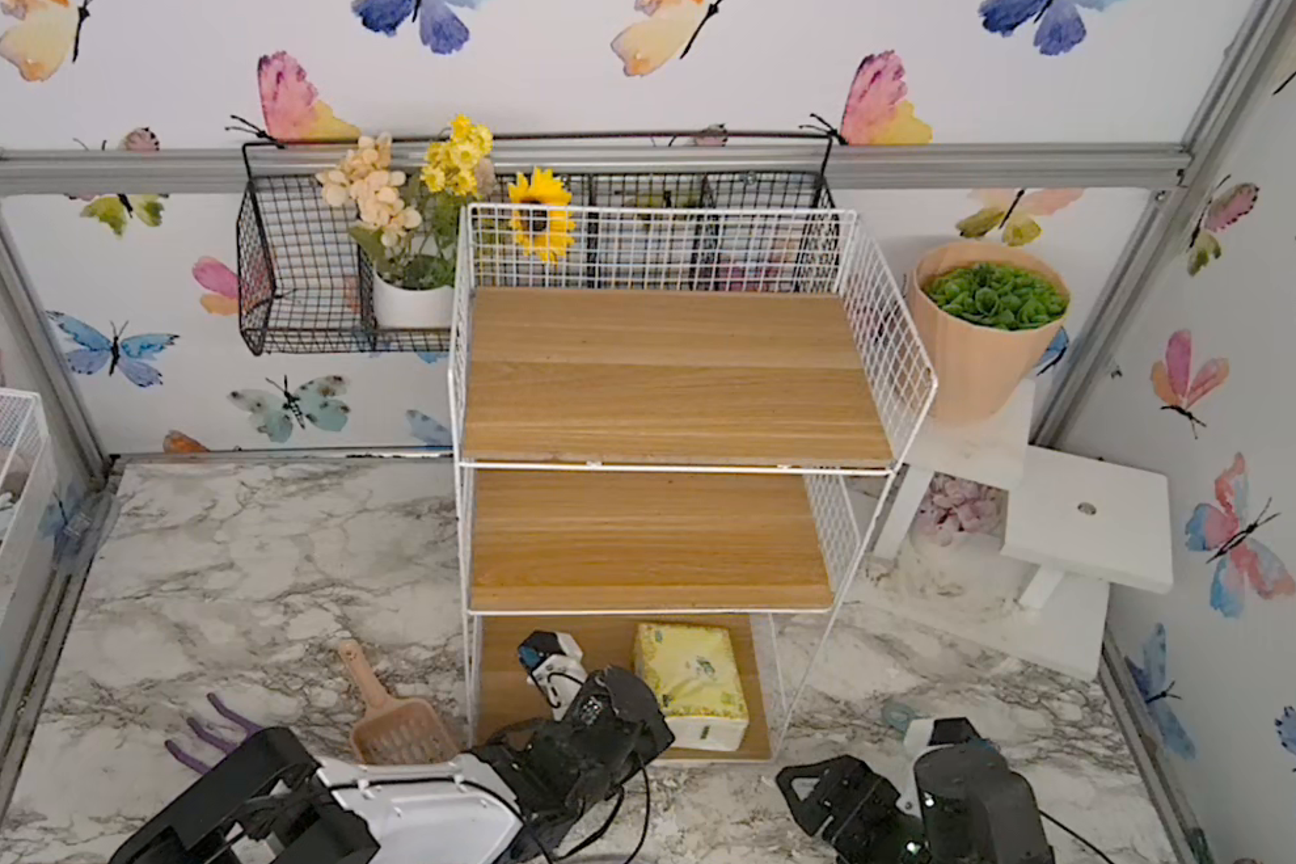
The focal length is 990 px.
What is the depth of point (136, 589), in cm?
111.3
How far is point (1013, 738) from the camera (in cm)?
99.1
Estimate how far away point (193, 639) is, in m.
1.067
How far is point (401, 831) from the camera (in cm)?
55.2
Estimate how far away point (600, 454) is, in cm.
66.4
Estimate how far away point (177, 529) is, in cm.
116.8
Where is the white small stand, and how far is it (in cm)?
(1080, 529), 95.4 cm
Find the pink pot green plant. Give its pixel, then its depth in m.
(984, 321), 0.852 m
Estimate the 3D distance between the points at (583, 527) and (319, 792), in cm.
38.0
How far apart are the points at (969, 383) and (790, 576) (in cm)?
27.3
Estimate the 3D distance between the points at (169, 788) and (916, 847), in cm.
67.4
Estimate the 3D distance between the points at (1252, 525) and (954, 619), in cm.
27.7
